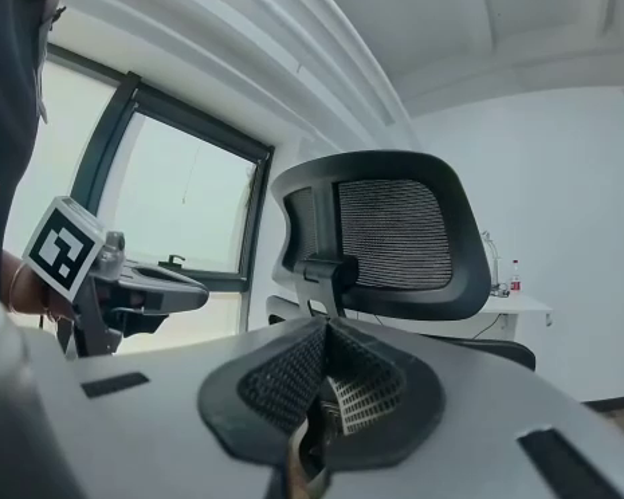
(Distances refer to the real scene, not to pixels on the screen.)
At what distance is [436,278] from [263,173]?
4.028 feet

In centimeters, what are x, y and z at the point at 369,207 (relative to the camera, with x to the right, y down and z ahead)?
(6.4, -4.7, 21.6)

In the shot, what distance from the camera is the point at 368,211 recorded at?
218 millimetres

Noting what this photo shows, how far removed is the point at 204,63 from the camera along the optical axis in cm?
62.8

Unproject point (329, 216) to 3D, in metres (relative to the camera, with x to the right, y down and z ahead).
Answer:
(0.020, -0.039, 0.235)

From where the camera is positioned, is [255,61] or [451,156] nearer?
[255,61]

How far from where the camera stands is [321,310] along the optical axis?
25.4 centimetres

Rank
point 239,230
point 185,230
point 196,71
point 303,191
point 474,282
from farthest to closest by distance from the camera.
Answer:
point 239,230
point 185,230
point 196,71
point 303,191
point 474,282

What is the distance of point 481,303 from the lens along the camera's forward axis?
0.17 meters

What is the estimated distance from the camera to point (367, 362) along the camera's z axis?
0.261 feet

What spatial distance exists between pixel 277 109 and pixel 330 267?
1.06m

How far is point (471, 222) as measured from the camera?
179 millimetres

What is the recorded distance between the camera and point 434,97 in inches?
56.33

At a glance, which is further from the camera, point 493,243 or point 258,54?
point 493,243

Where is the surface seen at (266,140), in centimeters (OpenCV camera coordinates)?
(-30.2, -68.6, 116.4)

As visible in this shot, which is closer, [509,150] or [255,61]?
[255,61]

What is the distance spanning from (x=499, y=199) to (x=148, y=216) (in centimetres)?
212.9

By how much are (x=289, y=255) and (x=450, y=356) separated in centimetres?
31.7

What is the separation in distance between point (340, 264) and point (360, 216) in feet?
0.20

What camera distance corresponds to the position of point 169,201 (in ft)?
2.96

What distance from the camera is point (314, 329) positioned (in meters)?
0.10

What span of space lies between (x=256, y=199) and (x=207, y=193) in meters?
0.29

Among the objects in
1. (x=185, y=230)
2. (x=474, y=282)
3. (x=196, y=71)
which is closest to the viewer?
(x=474, y=282)
